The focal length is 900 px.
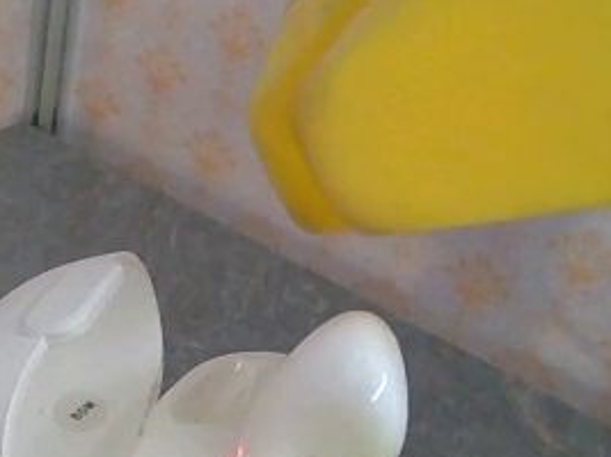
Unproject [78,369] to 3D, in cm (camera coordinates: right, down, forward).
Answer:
(-2.1, 1.3, 8.2)

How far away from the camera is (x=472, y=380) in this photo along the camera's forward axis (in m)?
0.746

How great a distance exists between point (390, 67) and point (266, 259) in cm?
74.2

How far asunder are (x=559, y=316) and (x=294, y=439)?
0.738 meters

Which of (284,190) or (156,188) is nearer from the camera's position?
(284,190)

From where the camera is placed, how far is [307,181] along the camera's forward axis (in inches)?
3.45

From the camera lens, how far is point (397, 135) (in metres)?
0.079

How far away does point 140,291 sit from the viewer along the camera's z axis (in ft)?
0.305

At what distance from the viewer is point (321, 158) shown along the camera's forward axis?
0.268 feet

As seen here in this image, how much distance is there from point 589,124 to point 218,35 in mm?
790

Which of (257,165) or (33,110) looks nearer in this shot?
(257,165)

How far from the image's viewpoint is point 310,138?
82 mm

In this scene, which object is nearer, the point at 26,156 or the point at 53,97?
the point at 26,156

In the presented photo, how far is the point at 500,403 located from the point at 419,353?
75 mm

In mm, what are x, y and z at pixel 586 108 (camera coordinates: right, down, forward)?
(22, -9, 75)

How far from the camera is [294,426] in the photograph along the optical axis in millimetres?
85

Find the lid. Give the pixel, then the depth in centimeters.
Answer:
(30, 410), 7.5 centimeters

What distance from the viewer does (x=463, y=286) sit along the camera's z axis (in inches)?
32.25
